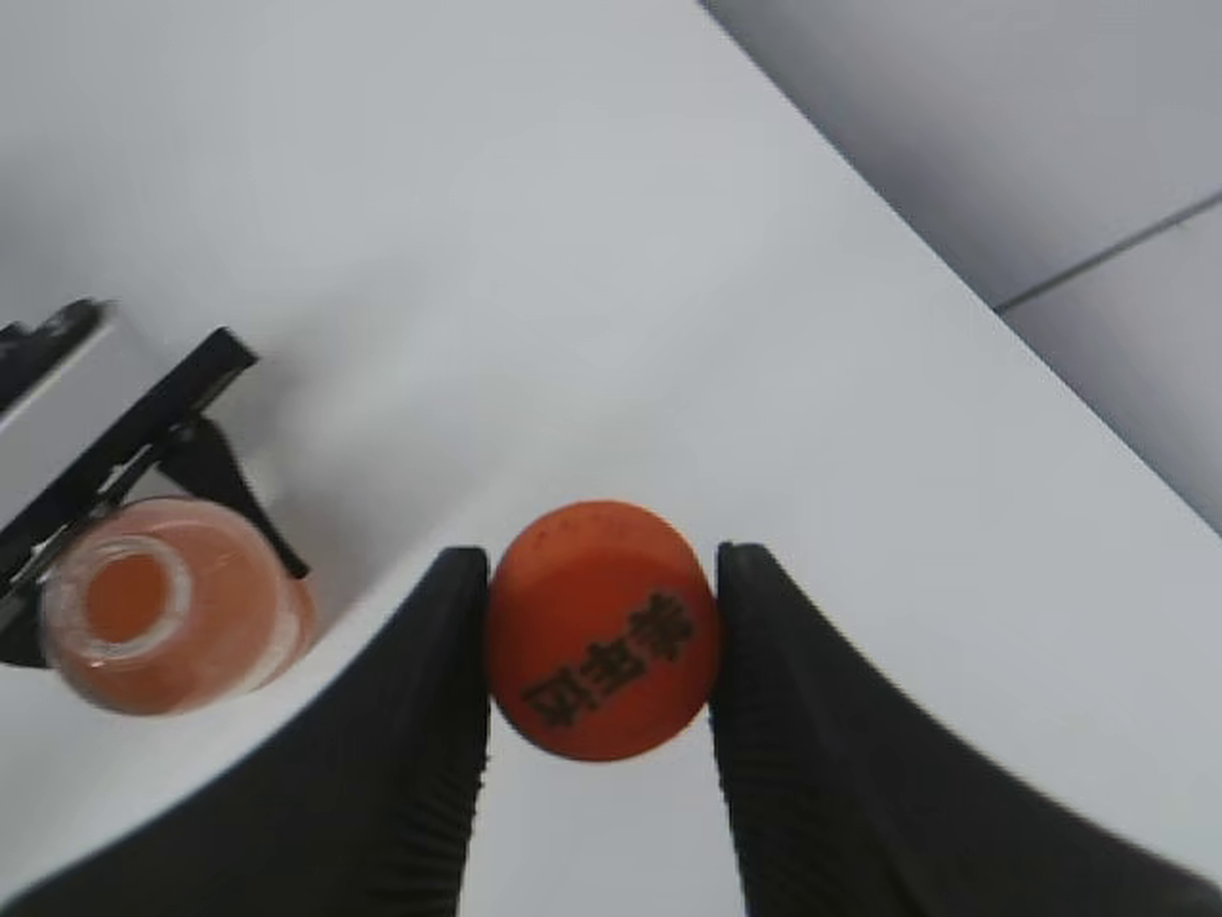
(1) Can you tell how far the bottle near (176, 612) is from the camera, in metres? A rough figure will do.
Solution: about 0.22 m
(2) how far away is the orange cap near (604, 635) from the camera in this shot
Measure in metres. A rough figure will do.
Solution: about 0.11 m
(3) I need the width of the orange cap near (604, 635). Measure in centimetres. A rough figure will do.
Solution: about 3 cm
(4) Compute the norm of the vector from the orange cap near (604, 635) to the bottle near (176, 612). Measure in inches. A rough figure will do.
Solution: about 6 in
